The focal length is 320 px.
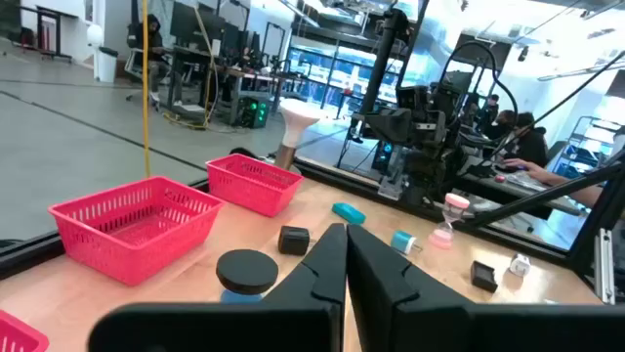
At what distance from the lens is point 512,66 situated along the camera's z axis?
3.891 meters

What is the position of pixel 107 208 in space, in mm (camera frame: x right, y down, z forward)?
(-245, 35, 371)

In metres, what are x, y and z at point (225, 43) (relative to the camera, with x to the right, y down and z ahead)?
(-1.107, -1.672, 3.881)

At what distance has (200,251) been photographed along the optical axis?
15.75 inches

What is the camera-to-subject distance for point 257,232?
481 mm

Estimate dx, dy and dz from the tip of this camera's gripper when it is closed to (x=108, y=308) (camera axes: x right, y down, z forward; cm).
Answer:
(-19.7, 9.8, 17.5)

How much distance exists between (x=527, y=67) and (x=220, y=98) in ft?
13.002

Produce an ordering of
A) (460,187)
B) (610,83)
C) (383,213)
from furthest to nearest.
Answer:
(610,83) > (460,187) > (383,213)

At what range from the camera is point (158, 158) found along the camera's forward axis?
2849mm

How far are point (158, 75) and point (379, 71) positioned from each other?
3.597 meters

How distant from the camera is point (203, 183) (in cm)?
55.0

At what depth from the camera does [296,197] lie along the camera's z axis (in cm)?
65.3

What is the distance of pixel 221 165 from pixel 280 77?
3949 mm

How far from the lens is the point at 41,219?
165.8cm

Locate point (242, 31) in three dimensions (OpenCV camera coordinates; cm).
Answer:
(-91.1, -185.7, 396.7)

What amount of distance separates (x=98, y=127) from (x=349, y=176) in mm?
3302

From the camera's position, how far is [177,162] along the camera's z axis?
288.1 centimetres

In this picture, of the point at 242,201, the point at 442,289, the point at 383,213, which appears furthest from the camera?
the point at 383,213

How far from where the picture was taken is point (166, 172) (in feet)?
8.591

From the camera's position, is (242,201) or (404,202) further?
(404,202)

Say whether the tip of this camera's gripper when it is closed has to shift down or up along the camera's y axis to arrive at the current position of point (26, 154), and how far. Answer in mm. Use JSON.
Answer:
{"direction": "up", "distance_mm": 196}

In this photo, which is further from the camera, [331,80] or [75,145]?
[331,80]

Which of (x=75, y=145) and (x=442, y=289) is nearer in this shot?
(x=442, y=289)

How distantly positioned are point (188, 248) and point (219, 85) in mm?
4246

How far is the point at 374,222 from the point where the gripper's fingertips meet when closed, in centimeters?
54.3

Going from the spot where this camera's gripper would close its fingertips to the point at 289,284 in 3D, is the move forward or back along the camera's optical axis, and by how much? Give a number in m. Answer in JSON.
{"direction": "back", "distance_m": 0.044}

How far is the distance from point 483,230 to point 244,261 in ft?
2.099
